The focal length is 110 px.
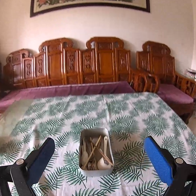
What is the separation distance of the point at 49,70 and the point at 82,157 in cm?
140.5

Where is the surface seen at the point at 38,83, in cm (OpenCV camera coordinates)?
(-89.0, -22.7, 149.3)

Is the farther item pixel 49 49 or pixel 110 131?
pixel 49 49

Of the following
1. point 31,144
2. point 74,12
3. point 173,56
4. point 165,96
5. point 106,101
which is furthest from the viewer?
point 173,56

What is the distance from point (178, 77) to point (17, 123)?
2.024 m

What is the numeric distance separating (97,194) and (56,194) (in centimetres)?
14.2

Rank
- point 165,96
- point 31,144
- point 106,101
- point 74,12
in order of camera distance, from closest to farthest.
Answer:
point 31,144, point 106,101, point 165,96, point 74,12

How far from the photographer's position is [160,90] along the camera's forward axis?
1.221 m

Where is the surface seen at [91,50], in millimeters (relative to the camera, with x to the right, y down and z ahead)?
(-95, -648, 1434)

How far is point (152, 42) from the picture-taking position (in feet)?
4.567

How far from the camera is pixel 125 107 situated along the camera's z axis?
742 millimetres

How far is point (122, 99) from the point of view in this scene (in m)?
0.851

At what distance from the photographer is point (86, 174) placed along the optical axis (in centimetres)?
31.7

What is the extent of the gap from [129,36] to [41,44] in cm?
128.2

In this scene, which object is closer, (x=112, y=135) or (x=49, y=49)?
(x=112, y=135)

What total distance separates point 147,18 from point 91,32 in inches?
35.04

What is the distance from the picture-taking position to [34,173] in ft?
0.208

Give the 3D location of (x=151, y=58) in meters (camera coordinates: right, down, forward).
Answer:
(0.791, -0.607, 1.459)

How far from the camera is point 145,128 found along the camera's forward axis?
55.0 cm

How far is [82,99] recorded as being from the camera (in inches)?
33.63

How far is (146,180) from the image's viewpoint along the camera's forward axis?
29.3 centimetres

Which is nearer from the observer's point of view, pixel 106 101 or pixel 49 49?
pixel 106 101

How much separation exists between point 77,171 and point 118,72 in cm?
136.8
